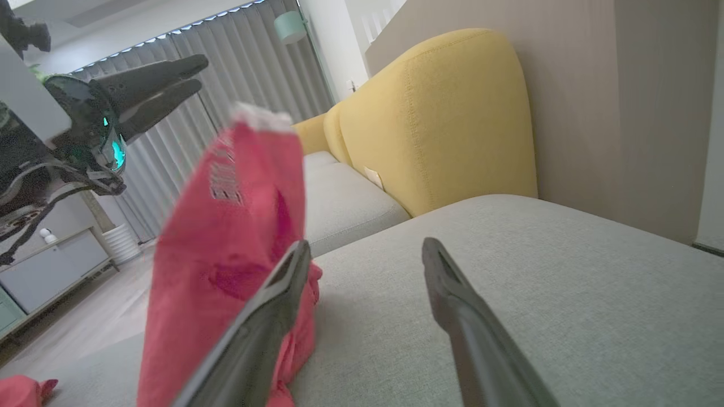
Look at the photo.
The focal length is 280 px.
the spot at (654, 63) distance from viewpoint (feet)	1.5
depth of the garment @ (253, 234) (feet)	0.7
range to the spot at (95, 332) (feet)	4.9
depth gap the spot at (229, 100) vs the spot at (345, 70) (feet)	3.5
the spot at (354, 16) vs the spot at (169, 42) nearer	spot at (354, 16)
